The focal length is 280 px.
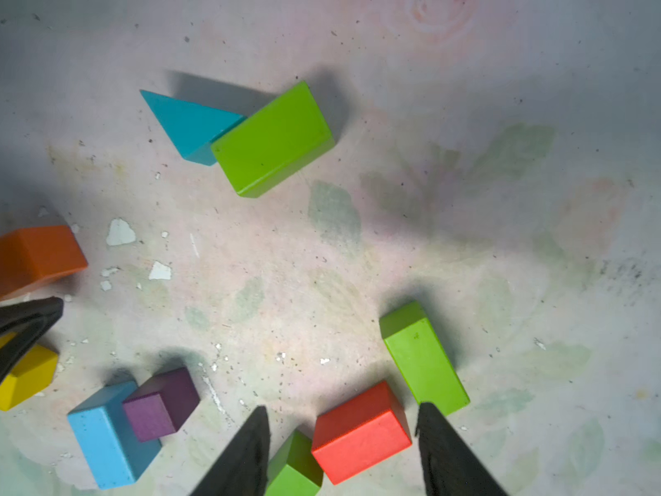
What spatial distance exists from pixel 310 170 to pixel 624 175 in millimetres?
197

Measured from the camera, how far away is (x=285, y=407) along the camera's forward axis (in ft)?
0.684

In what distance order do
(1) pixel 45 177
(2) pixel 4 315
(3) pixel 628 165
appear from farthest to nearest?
(1) pixel 45 177
(3) pixel 628 165
(2) pixel 4 315

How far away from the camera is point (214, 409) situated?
0.212 metres

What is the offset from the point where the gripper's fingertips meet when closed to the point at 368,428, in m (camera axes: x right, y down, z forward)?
(0.022, 0.055, 0.081)

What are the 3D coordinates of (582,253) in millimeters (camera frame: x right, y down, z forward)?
(166, 3, 180)

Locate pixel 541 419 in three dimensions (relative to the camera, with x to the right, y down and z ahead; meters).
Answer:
(0.155, 0.118, 0.200)

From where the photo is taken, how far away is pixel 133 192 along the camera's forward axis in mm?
190

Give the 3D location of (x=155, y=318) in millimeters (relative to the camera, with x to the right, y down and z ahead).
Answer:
(-126, 47, 203)

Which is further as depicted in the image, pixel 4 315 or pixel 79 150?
pixel 79 150

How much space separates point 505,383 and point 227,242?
0.715ft

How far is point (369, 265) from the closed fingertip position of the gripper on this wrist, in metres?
0.106

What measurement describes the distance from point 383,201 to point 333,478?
17.4 cm

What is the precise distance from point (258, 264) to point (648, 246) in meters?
0.258

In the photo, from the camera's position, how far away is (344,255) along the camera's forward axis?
0.189 metres

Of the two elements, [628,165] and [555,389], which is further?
[555,389]

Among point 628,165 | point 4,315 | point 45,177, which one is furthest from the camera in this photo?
point 45,177

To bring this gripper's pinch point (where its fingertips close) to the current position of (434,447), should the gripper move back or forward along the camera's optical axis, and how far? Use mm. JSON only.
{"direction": "back", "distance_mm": 19}

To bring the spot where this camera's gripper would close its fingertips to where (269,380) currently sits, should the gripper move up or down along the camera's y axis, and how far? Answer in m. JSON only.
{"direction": "down", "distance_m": 0.040}

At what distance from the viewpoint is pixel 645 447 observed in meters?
0.199

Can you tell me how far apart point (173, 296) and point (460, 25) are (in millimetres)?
245

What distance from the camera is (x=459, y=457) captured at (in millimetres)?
67

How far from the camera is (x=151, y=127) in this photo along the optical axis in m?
0.183

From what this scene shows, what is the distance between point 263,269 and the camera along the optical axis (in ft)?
0.634

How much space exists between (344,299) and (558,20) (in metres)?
0.202

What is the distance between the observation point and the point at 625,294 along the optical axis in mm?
183

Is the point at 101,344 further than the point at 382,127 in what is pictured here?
Yes
